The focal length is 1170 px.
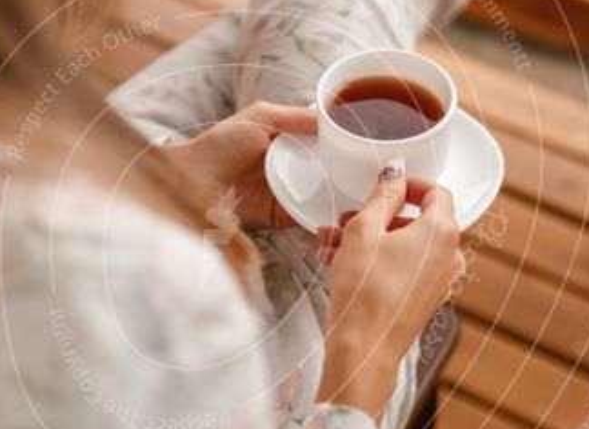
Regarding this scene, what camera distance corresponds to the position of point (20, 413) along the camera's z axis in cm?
49

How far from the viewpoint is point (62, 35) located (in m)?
0.57

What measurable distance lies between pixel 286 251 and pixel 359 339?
7cm

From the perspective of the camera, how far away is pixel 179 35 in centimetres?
73

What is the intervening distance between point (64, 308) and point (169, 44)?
0.74 ft

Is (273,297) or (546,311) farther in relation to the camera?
(546,311)

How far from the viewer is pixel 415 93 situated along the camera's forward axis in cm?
51

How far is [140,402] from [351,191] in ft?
0.43

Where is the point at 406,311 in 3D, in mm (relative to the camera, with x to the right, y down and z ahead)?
(48, 43, 510)

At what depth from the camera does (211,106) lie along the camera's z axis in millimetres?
639

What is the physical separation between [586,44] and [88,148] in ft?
1.77

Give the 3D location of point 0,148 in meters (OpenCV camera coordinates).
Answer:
(-0.13, -0.03, 0.52)

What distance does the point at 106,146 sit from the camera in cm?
56

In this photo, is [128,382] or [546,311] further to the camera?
[546,311]

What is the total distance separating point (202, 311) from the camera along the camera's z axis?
538mm

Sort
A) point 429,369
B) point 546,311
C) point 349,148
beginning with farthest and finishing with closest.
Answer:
point 546,311
point 429,369
point 349,148

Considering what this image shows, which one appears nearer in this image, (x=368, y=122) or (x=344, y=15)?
(x=368, y=122)

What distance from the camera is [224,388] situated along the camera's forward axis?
0.52 m

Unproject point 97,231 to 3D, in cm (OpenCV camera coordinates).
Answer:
(-9, 1, 53)

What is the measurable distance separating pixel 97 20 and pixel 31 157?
0.11 meters

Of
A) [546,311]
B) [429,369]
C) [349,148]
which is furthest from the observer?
[546,311]

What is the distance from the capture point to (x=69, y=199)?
534 mm

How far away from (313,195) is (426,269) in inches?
2.3
